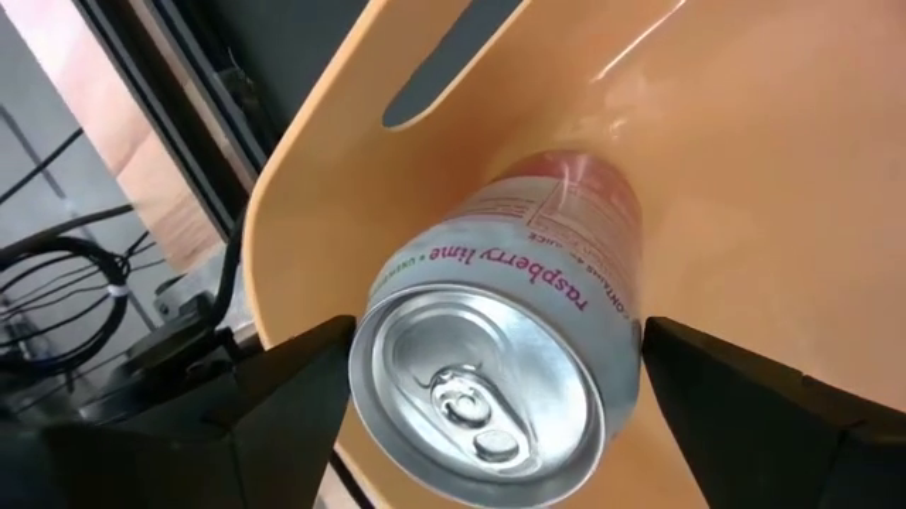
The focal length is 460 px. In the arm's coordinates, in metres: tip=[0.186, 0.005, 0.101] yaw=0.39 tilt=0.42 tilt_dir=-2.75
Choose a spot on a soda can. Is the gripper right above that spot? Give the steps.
Soda can: pixel (496, 361)
Spot straight below the gripper: (499, 338)
Offset right in the image ≈ 0.005 m
Offset up in the image ≈ 0.004 m
Image right, in the arm's axes = (cos(yaw), sin(yaw)) = (cos(0.39), sin(0.39)) = (0.925, 0.380)
Image up, in the arm's axes = (-sin(yaw), cos(yaw)) = (-0.380, 0.925)
Move = offset right · image right + offset up · image up = 0.005 · (0.925, 0.380) + 0.004 · (-0.380, 0.925) = (0.003, 0.006) m
New position = tip + move = (0.186, 0.005) + (0.003, 0.006) = (0.189, 0.011) m
Distance to move = √(0.003² + 0.006²) = 0.007 m
Lined up (within 0.02 m)? 0.007 < 0.02, so yes
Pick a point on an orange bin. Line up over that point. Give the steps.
Orange bin: pixel (734, 96)
Spot straight below the gripper: (499, 338)
Offset right in the image ≈ 0.049 m
Offset up in the image ≈ 0.053 m
Image right, in the arm's axes = (cos(yaw), sin(yaw)) = (cos(0.39), sin(0.39)) = (0.925, 0.380)
Image up, in the arm's axes = (-sin(yaw), cos(yaw)) = (-0.380, 0.925)
Move = offset right · image right + offset up · image up = 0.049 · (0.925, 0.380) + 0.053 · (-0.380, 0.925) = (0.025, 0.068) m
New position = tip + move = (0.186, 0.005) + (0.025, 0.068) = (0.211, 0.073) m
Distance to move = √(0.025² + 0.068²) = 0.072 m
Lined up already (within 0.02 m)? 0.072 ≥ 0.02, so no
